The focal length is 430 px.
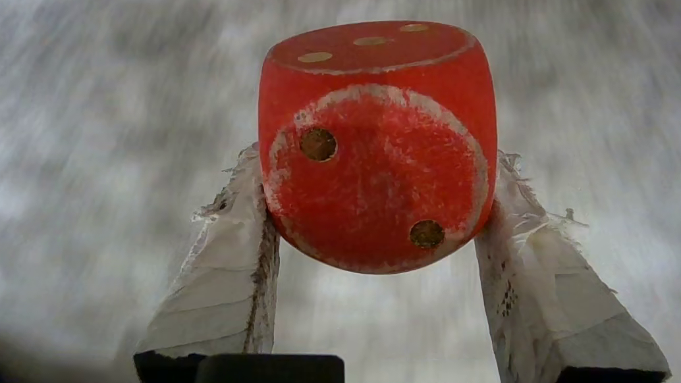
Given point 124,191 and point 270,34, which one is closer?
point 270,34

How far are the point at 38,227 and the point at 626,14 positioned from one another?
309 mm

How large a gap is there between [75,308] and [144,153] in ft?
0.521

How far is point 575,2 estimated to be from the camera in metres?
0.148

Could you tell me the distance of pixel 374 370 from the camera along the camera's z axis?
29.8 centimetres

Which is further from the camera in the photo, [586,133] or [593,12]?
[586,133]

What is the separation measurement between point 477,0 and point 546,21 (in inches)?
1.04

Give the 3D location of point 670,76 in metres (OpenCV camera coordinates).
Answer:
(0.126, -0.044, 0.160)

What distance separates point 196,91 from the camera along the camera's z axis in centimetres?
18.5

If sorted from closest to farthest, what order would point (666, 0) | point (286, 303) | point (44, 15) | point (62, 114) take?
point (666, 0), point (44, 15), point (62, 114), point (286, 303)

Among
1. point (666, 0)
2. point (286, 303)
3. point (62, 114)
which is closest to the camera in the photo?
point (666, 0)

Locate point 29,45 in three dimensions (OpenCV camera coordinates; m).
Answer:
(-0.134, -0.063, 0.180)

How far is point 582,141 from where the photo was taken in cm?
18.0

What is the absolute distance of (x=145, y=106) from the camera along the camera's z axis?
0.631 ft

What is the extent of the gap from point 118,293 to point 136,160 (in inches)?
4.53

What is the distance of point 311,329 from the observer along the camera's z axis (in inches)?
10.94

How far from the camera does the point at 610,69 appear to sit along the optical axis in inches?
6.33

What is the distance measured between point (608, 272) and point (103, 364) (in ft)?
1.173

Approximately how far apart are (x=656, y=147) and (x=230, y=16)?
0.603ft

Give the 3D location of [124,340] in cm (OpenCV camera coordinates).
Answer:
(-15.8, 10.9, 31.2)

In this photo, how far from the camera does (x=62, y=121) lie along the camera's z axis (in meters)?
0.202

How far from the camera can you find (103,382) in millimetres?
354

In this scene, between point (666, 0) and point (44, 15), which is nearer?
point (666, 0)
